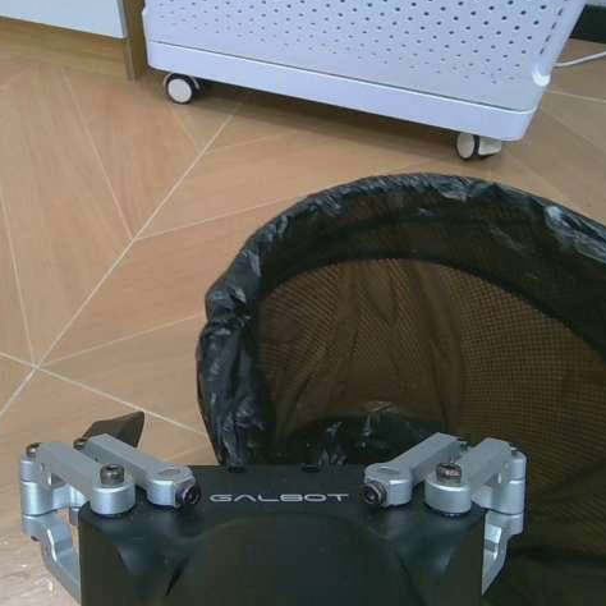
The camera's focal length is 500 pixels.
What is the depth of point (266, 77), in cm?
72.0
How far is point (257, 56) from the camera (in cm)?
70.3
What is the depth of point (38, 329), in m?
0.537
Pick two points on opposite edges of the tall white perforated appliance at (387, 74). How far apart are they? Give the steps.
Actual span ≈ 51.7 cm
Edge pixels: (171, 74), (549, 74)
Span in pixels = 549 − 171 = 378 px
